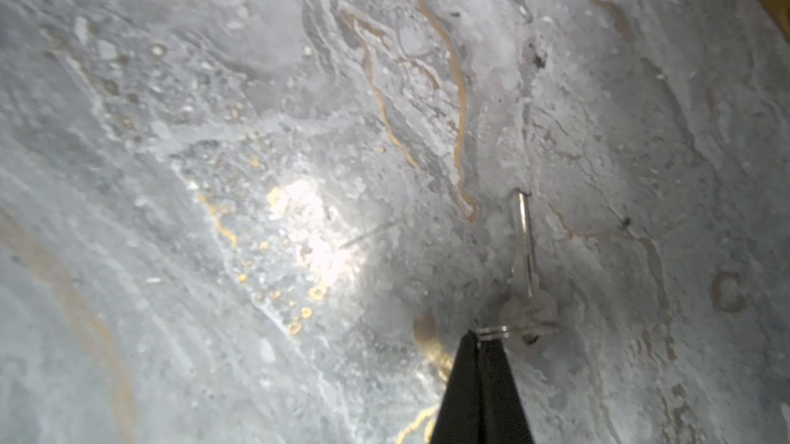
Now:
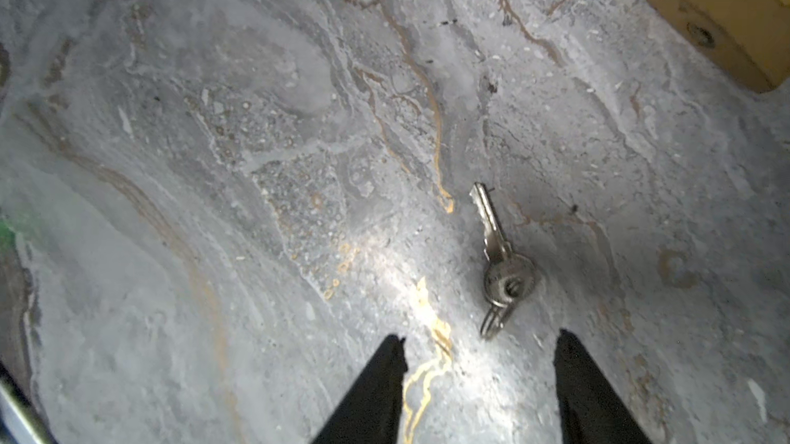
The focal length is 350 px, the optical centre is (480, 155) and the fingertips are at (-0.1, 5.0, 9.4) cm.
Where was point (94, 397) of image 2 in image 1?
out of view
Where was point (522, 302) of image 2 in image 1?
[554, 332]
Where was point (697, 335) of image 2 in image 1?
[739, 361]
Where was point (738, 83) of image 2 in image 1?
out of view
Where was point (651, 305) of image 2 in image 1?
[697, 331]
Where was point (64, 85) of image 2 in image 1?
out of view
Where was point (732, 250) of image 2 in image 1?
[787, 272]
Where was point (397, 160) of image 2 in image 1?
[402, 150]
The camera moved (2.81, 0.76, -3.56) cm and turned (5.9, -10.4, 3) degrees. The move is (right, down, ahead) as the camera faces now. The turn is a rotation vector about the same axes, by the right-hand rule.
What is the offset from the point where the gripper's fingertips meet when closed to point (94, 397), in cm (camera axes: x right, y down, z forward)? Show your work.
Same point in image 1: out of view, so can't triangulate
Depth ≈ 15.0 cm
Right of the camera ≈ -16.6 cm
Down from the camera ≈ 9.8 cm
Offset = (right, down, depth) - fingertips = (-16.6, 9.8, 15.0) - (-0.1, 5.0, 9.4) = (-16.5, 4.8, 5.6) cm
Would the fingertips close on that exact spot? no
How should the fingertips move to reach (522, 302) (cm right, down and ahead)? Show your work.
Same point in image 1: (554, 332)
Lens distortion: small
With the camera's turn undone = (554, 332) rotated by (-5.9, 10.4, -3) degrees = (643, 387)
Parallax in x = 643 - 522 = 121 px
Pixels from centre = 643 - 480 = 163 px
Depth = (focal length × move right - pixels from centre × move ahead) / parallax = (350 × 2.81 - 163 × (-3.56)) / 121 = (983.5 - (-580.28)) / 121 = 1563.78 / 121 = 12.9 cm
Right of the camera ≈ 1.6 cm
Down from the camera ≈ 5.1 cm
Offset = (right, down, depth) - fingertips = (1.6, 5.1, 12.9) - (-0.1, 5.0, 9.4) = (1.7, 0.1, 3.5) cm
Would the fingertips close on that exact spot? no
